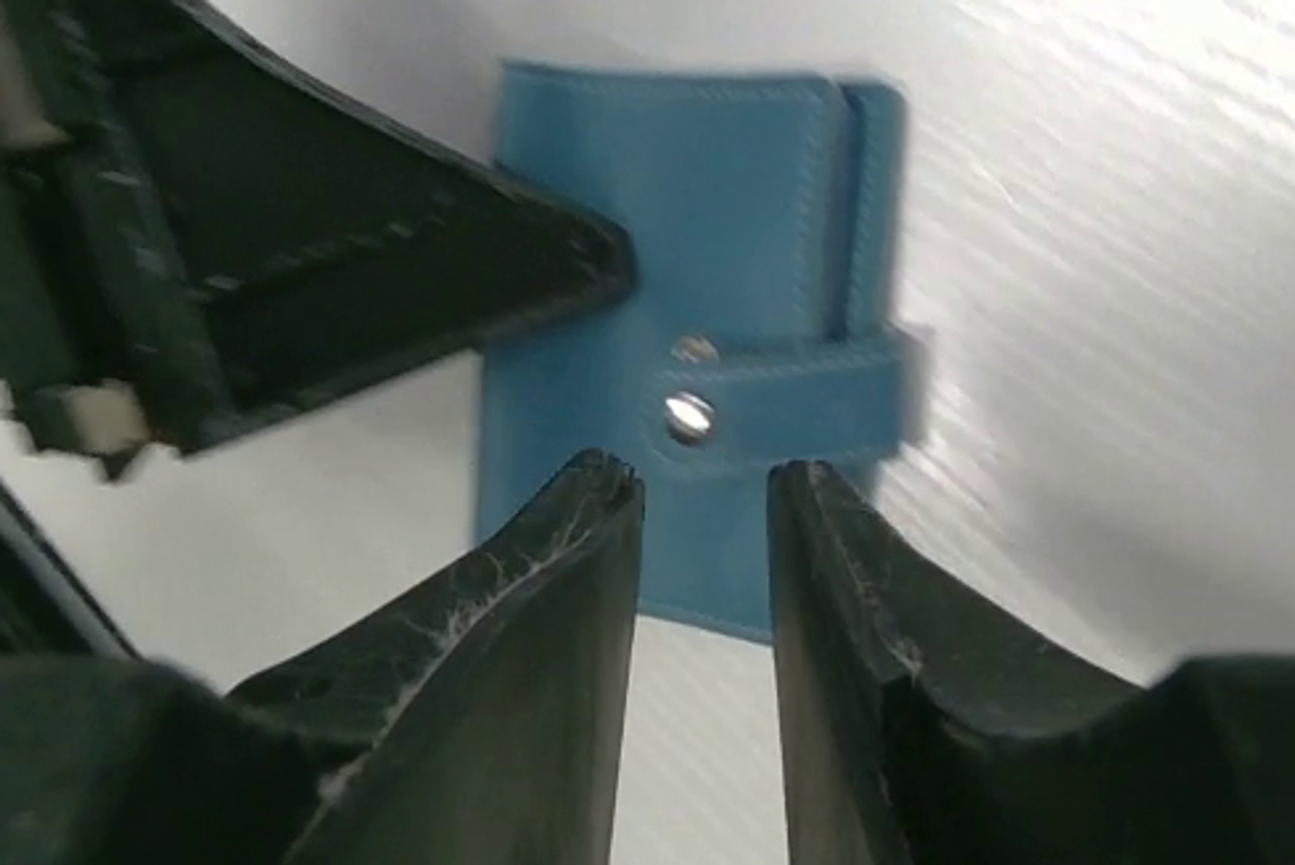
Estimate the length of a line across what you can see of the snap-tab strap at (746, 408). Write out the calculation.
Actual size ≈ 4.6 cm
Opposite edges: (652, 418), (904, 393)
Apparent size = √((904 - 652)² + (418 - 393)²) = 253 px
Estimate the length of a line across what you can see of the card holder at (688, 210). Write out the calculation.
Actual size ≈ 10.5 cm
Opposite edges: (683, 622), (719, 76)
Apparent size = √((719 - 683)² + (622 - 76)²) = 547 px
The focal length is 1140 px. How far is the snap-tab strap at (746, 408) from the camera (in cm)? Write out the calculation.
Depth = focal length · actual size / apparent size = 1140 · 4.6 / 253 = 20.7 cm
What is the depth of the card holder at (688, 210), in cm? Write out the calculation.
Depth = focal length · actual size / apparent size = 1140 · 10.5 / 547 = 21.9 cm
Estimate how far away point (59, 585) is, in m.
0.36
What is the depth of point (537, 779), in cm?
7.5
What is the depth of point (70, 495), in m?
0.35
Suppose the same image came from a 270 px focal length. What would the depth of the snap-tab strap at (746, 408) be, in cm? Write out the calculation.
Depth = focal length · actual size / apparent size = 270 · 4.6 / 253 = 4.9 cm
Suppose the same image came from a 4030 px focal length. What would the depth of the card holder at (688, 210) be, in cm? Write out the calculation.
Depth = focal length · actual size / apparent size = 4030 · 10.5 / 547 = 77.4 cm
